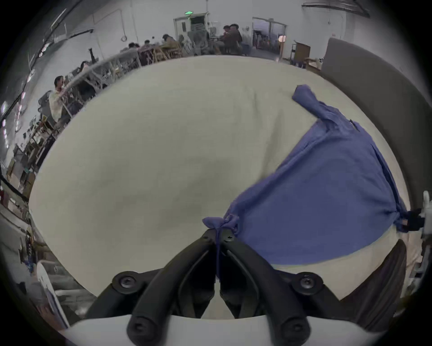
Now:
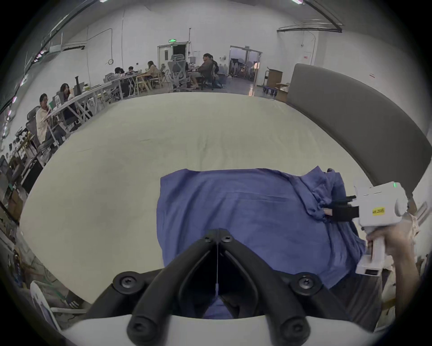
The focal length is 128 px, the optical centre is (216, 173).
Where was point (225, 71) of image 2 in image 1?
[249, 42]
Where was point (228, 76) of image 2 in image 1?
[252, 47]
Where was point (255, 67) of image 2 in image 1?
[280, 40]
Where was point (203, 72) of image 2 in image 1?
[227, 41]
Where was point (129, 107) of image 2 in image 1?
[151, 69]
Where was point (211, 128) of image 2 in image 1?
[253, 81]
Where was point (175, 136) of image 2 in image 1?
[214, 85]
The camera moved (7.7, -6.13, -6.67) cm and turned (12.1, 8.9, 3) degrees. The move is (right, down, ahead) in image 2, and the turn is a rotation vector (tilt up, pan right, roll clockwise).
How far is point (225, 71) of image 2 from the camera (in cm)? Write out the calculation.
Same point in image 1: (249, 42)
Lens distortion: too large to triangulate
Depth ≈ 508.6 cm
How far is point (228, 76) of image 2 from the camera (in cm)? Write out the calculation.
Same point in image 1: (252, 47)
Lens distortion: too large to triangulate
Depth ≈ 480.9 cm
